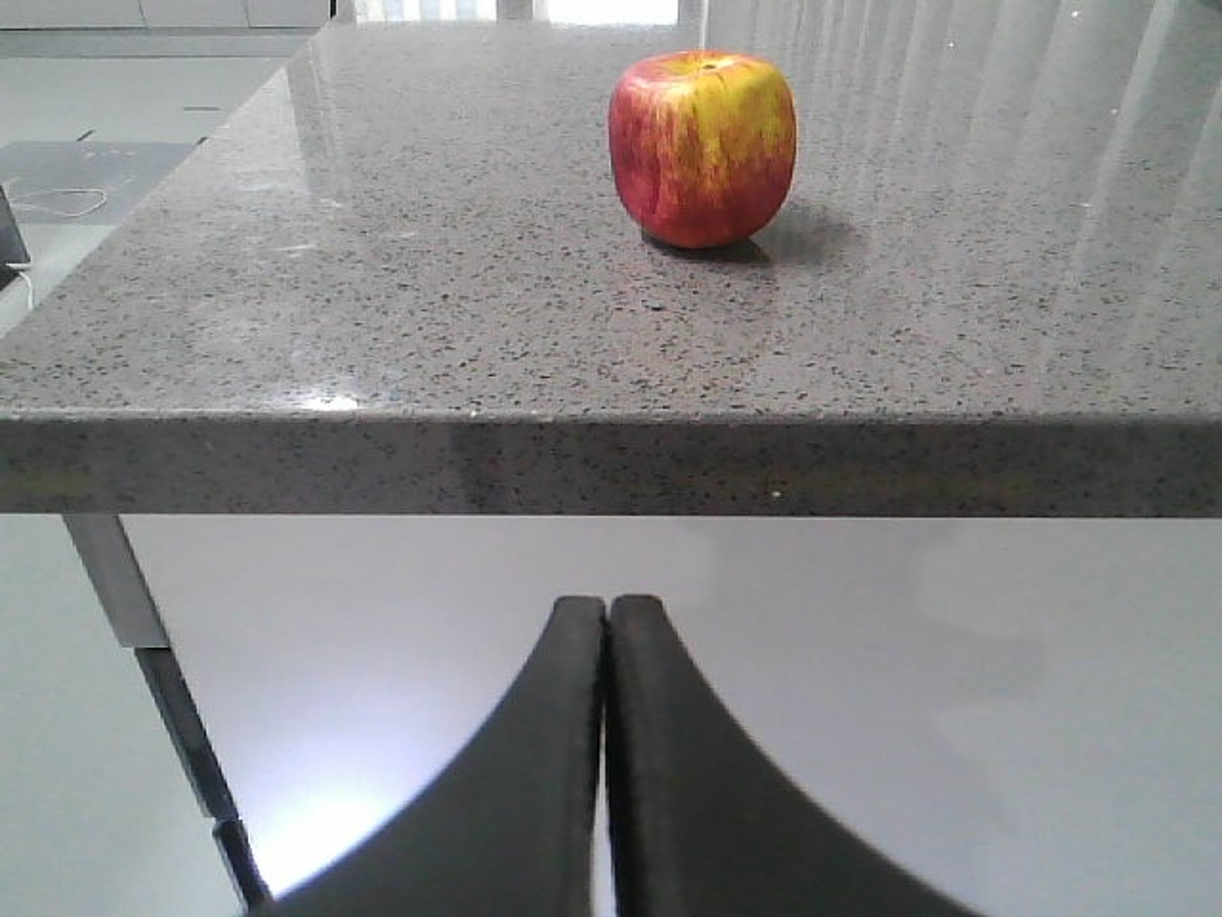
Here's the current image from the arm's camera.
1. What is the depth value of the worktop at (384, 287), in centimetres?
Approximately 34.8 cm.
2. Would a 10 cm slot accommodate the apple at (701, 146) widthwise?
Yes.
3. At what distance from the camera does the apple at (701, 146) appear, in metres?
Approximately 0.338 m.
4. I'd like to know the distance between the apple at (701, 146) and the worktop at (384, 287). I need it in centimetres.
Approximately 12.6 cm.
